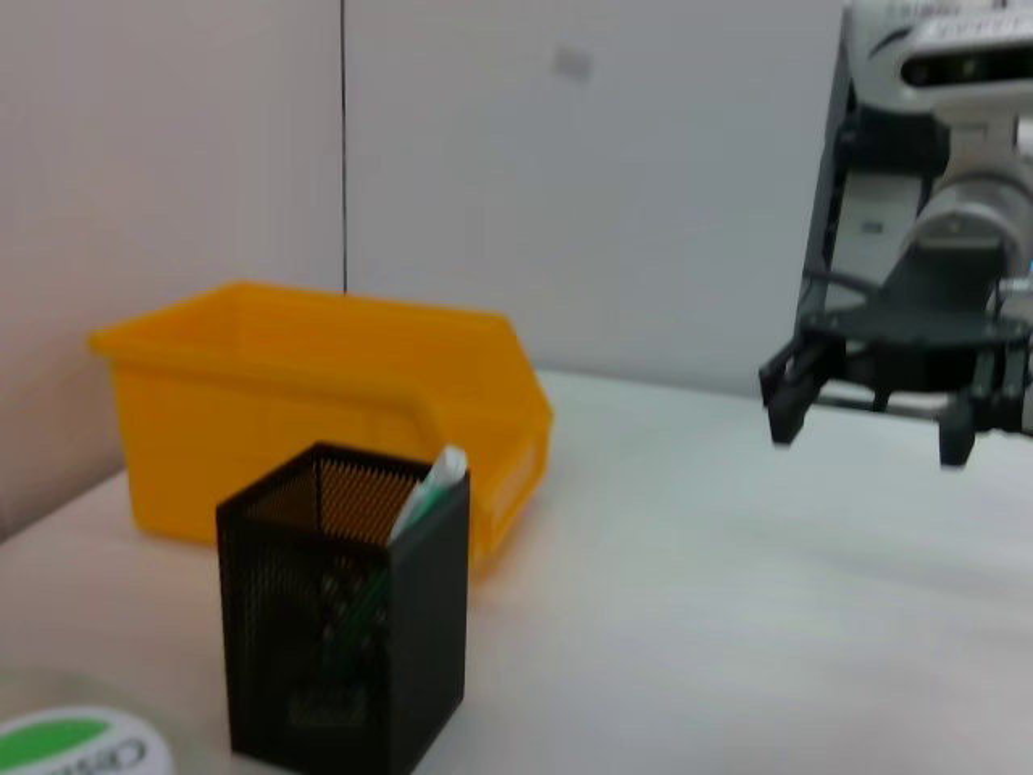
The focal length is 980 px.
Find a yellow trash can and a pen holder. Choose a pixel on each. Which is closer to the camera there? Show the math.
Yellow trash can: pixel (242, 375), depth ~ 48.5 cm
Pen holder: pixel (342, 620), depth ~ 34.6 cm
Depths: 34.6 < 48.5
Answer: pen holder
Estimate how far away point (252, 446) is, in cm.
50.2
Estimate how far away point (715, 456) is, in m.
0.698
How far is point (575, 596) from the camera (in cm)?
51.0
